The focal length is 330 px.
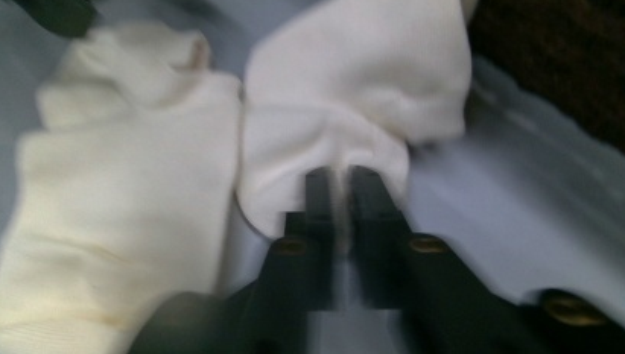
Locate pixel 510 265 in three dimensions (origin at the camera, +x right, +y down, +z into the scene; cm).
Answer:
(6.2, 2.8, 10.3)

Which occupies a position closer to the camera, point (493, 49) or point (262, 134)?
point (262, 134)

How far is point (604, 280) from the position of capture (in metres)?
0.10

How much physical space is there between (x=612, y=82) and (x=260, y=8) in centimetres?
13.9

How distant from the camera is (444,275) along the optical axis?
0.06m

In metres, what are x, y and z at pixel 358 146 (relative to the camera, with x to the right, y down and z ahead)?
(0.014, -0.009, 0.098)

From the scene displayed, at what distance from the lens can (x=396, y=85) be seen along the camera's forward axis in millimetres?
93

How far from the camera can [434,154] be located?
0.395ft

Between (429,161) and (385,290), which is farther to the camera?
(429,161)

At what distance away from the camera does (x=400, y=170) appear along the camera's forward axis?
0.10m

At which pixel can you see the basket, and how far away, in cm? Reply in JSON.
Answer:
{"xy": [560, 61], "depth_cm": 10.7}

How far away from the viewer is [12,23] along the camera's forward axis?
0.17m

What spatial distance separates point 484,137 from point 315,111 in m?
0.07

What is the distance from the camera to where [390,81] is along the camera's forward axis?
0.09 m

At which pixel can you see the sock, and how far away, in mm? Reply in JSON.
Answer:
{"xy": [142, 221], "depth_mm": 97}

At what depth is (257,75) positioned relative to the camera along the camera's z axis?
11.5 cm

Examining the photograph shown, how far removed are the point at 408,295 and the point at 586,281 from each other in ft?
0.25

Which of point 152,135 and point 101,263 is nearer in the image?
point 101,263
